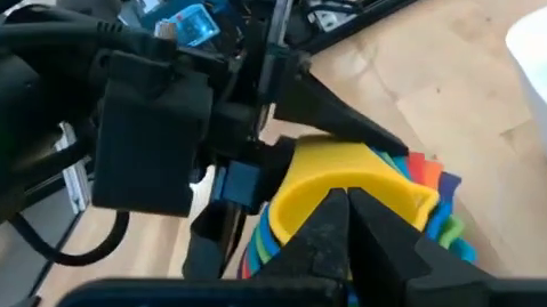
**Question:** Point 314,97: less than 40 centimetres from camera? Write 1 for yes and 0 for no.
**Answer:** 1

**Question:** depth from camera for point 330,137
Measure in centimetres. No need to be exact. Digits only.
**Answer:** 19

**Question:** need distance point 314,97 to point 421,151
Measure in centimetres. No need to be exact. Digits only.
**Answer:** 13

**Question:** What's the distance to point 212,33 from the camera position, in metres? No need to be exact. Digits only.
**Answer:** 2.29

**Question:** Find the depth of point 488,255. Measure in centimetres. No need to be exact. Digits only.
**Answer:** 18

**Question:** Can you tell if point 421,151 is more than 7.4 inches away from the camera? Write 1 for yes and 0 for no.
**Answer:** 1

